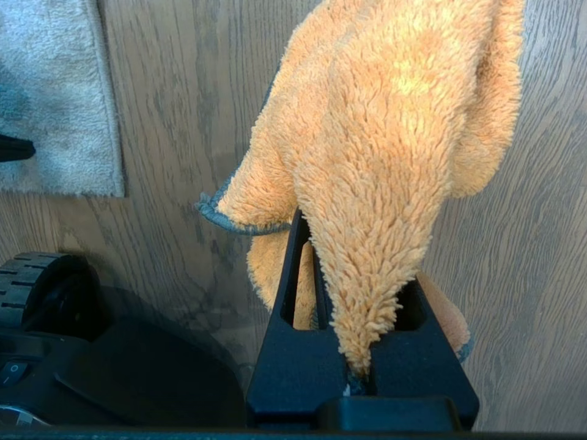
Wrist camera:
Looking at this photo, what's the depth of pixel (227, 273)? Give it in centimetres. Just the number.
52.2

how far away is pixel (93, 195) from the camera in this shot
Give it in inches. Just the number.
18.6

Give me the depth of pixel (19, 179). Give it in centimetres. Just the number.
45.9

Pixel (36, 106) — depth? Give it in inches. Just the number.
16.9

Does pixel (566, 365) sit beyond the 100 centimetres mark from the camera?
no

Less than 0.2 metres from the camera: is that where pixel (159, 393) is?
no

